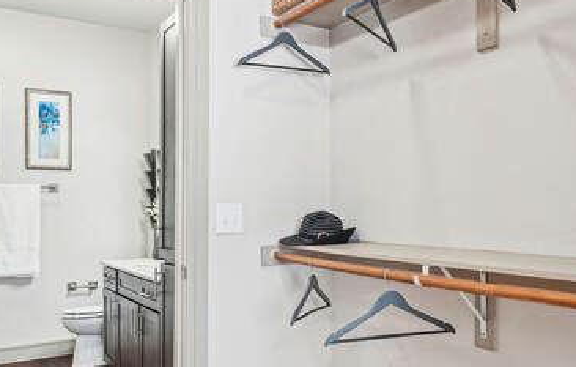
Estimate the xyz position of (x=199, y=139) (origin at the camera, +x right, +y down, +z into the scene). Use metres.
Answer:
(-0.34, -0.17, 2.31)

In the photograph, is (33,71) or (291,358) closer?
(291,358)

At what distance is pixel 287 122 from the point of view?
98.9 inches

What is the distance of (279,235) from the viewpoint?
2479 mm

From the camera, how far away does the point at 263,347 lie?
95.5 inches

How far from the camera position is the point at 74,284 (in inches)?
183

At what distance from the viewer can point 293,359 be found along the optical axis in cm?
249

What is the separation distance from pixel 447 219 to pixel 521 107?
48 cm

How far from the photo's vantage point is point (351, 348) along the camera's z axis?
8.05 ft

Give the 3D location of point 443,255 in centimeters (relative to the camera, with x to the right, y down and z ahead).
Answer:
(47, 22, 166)

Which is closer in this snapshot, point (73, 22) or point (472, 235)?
point (472, 235)

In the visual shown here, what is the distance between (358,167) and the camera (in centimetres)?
241

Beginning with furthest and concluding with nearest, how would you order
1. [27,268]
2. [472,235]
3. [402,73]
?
[27,268] > [402,73] > [472,235]

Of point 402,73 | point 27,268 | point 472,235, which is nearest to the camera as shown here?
point 472,235

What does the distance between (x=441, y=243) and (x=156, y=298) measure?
168 centimetres

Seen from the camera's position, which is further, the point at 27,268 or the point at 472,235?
the point at 27,268

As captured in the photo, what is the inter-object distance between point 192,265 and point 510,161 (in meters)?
1.28

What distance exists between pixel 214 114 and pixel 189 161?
0.72 feet

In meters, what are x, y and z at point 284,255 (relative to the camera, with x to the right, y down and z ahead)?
(-0.01, 0.29, 2.27)

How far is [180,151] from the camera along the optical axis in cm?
234

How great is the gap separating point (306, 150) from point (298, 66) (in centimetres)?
37

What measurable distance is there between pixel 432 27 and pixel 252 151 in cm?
89

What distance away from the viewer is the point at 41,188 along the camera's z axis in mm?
4550
